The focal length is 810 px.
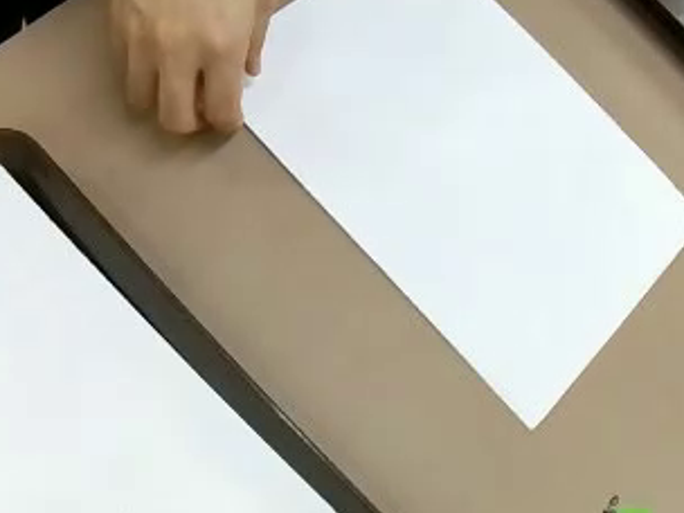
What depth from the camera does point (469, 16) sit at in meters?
0.551

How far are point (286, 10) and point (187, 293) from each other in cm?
20.3

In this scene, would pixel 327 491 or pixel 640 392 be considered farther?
pixel 640 392

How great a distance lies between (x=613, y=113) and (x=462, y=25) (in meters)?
0.125

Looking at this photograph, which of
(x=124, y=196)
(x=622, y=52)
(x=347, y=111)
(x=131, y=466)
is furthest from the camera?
(x=622, y=52)

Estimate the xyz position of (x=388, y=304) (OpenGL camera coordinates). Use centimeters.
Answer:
(2.6, -2.8, -46.6)

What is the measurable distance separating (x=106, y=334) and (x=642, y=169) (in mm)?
376

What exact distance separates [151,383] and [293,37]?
0.239 metres

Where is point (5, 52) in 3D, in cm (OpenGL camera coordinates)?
(-20.4, 12.6, -45.8)

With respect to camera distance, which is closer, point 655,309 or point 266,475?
point 266,475

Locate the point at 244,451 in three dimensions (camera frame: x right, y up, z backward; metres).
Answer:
(-0.051, -0.101, -0.411)

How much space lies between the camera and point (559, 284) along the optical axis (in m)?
0.499

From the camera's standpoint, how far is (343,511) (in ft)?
1.341

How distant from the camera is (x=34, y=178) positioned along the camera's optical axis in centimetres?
41.9

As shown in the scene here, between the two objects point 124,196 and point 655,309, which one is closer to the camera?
point 124,196

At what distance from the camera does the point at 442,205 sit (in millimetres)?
495

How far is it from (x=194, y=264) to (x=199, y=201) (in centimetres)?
3.8

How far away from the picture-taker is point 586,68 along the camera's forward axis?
1.851ft

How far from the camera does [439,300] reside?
474mm

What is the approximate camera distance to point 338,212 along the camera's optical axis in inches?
18.76

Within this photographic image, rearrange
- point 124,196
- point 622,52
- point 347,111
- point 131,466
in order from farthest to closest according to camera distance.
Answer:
point 622,52 > point 347,111 > point 124,196 > point 131,466

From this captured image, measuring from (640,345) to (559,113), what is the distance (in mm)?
167

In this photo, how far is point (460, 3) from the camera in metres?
0.553
